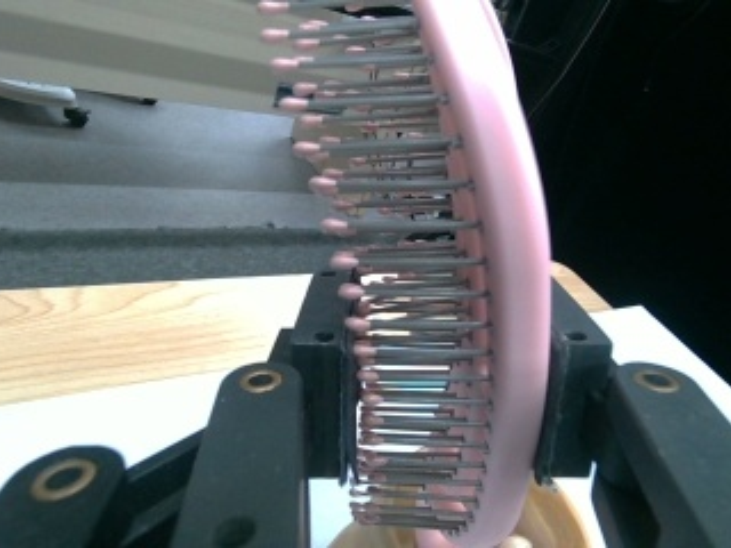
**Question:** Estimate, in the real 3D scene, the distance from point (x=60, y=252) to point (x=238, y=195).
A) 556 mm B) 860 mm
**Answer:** A)

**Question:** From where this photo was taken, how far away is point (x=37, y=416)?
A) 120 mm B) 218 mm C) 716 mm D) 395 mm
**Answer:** B)

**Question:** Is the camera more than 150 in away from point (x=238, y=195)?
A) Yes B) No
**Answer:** B)

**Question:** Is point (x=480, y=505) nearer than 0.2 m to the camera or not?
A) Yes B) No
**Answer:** A)

